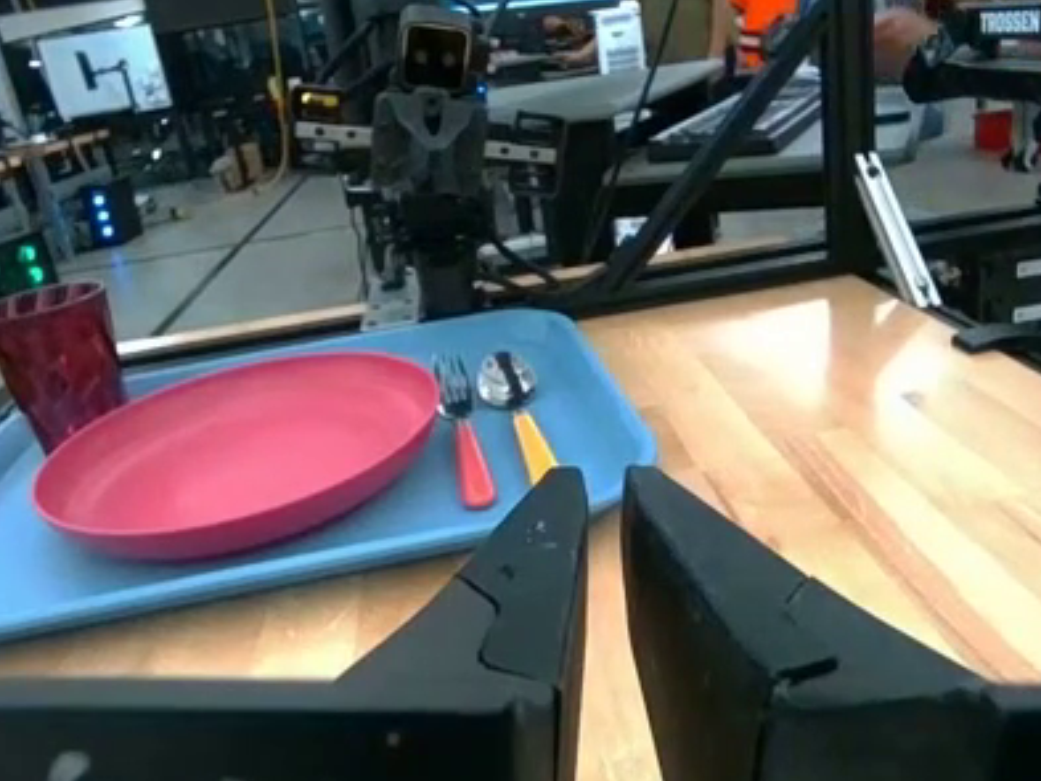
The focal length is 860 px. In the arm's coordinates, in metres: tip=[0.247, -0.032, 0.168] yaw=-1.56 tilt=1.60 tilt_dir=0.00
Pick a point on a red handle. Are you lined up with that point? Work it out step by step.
Red handle: pixel (470, 456)
Where the gripper would land if lowered straight down: below the picture
Offset right in the picture ≈ -0.066 m
Offset up in the picture ≈ 0.382 m
Picture right, in the arm's axes = (cos(yaw), sin(yaw)) = (cos(-1.56), sin(-1.56)) = (0.011, -1.000)
Picture up, in the arm's axes = (-sin(yaw), cos(yaw)) = (1.000, 0.011)
Move = offset right × picture right + offset up × picture up = -0.066 × (0.011, -1.000) + 0.382 × (1.000, 0.011) = (0.381, 0.070) m
New position = tip + move = (0.247, -0.032) + (0.381, 0.070) = (0.628, 0.038) m
Length of the move = √(0.381² + 0.070²) = 0.387 m
Lined up (within 0.02 m)? 0.387 ≥ 0.02, so no
